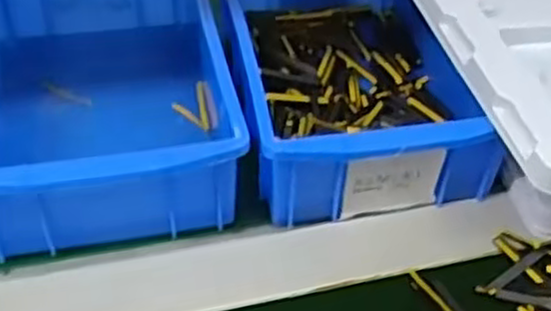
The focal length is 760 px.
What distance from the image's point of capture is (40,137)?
42.7cm

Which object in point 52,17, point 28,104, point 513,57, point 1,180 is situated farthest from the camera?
point 52,17

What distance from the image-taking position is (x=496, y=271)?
14.66 inches

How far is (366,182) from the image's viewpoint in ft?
1.253

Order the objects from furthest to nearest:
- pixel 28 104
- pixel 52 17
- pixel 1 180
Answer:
pixel 52 17 > pixel 28 104 > pixel 1 180

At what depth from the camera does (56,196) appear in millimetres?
351

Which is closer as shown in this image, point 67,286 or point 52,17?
point 67,286

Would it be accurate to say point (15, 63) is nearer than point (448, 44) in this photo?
No

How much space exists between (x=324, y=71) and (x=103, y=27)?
5.89 inches

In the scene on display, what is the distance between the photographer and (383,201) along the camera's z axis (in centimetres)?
39.1

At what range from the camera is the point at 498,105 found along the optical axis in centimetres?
35.9

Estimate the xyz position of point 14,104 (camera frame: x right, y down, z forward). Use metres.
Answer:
(-0.148, -0.029, 0.444)

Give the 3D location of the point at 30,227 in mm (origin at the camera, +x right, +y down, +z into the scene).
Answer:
(-112, 33, 357)

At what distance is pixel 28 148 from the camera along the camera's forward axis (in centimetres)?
41.9

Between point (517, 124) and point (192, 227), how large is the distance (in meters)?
0.166

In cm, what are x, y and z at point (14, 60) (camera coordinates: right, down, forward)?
(-16.0, -5.8, 48.0)

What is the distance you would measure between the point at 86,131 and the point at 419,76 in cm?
20.3

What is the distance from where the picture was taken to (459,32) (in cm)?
39.8

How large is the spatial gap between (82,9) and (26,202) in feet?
0.607

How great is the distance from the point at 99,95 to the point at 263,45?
0.103 meters

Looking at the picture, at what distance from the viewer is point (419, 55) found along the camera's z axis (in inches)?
19.22

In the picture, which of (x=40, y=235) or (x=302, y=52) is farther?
(x=302, y=52)

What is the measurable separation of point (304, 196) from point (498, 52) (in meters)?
0.123
